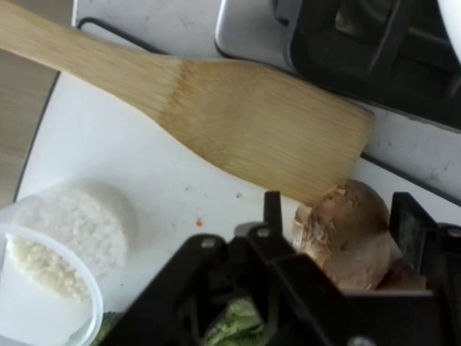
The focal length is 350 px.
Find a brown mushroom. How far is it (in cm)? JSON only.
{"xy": [348, 244], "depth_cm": 15.7}
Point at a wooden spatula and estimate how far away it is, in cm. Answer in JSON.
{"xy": [262, 124], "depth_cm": 17.4}
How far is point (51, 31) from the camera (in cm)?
16.0
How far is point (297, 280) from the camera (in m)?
0.092
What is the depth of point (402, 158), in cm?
20.3
